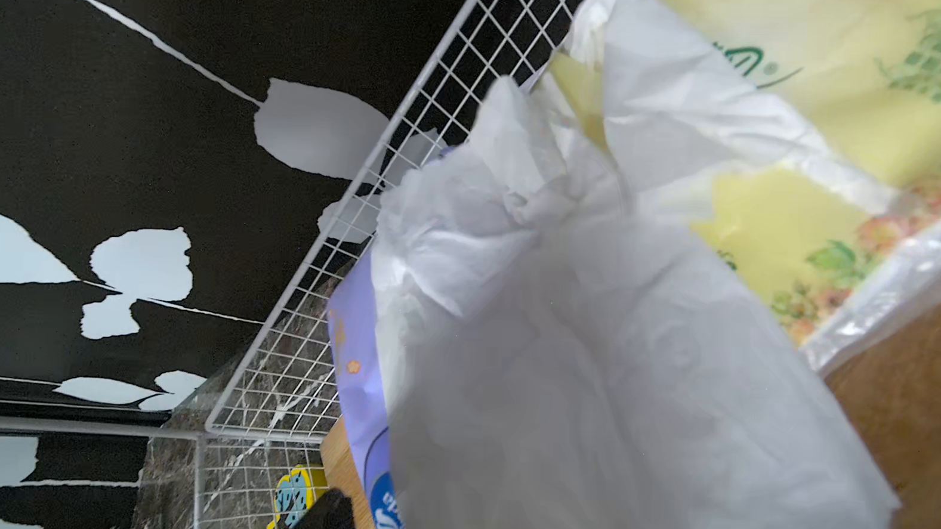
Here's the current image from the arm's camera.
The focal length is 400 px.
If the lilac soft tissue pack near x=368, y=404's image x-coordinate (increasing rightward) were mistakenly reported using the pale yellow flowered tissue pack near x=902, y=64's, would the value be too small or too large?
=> Too large.
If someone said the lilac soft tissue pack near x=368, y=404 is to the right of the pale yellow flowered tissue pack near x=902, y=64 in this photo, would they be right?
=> No.
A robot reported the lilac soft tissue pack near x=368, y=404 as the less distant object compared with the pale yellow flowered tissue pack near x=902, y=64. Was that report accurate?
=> No.
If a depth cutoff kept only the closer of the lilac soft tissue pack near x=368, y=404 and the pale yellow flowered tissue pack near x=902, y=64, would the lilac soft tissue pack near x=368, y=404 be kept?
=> No.
